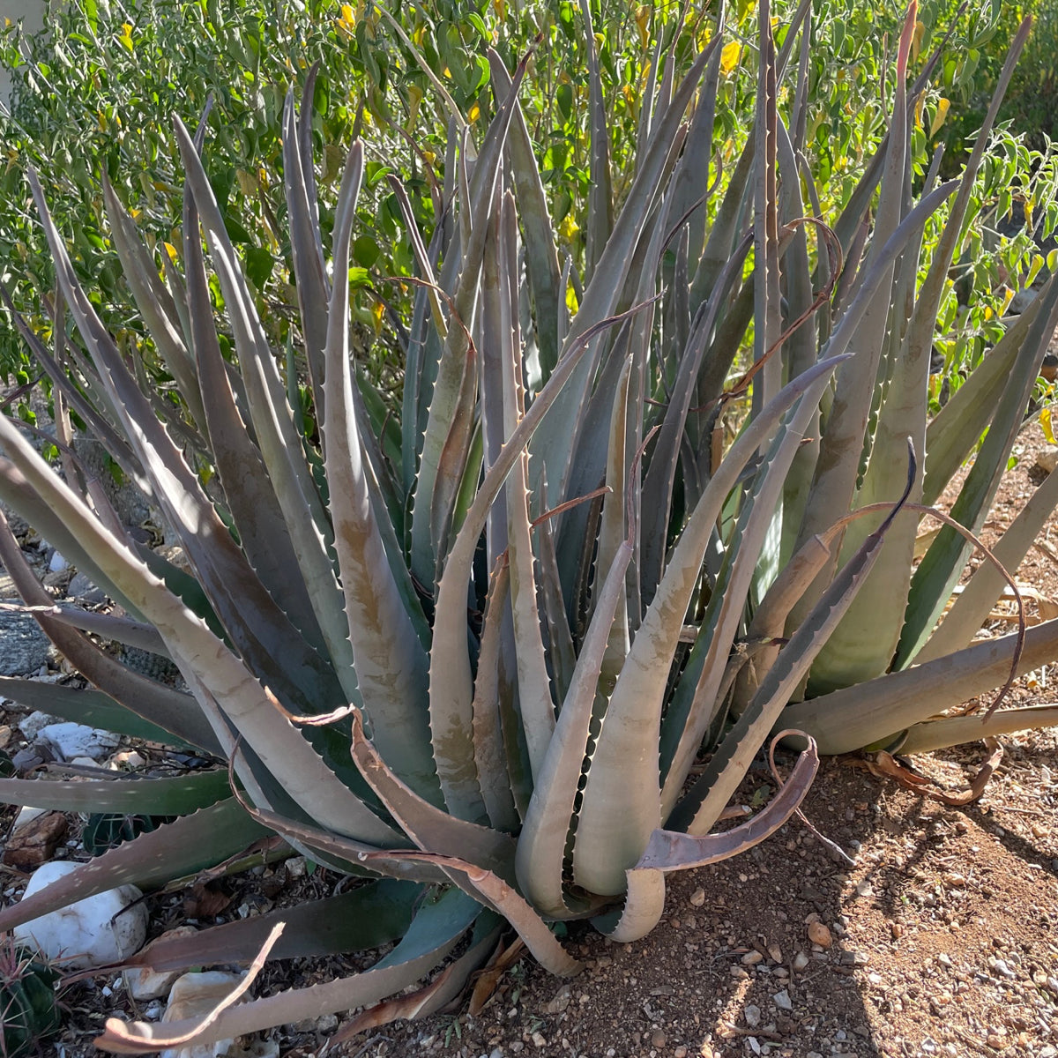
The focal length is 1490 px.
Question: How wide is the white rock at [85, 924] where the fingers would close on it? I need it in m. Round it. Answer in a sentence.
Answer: The white rock at [85, 924] measures 0.1 m across.

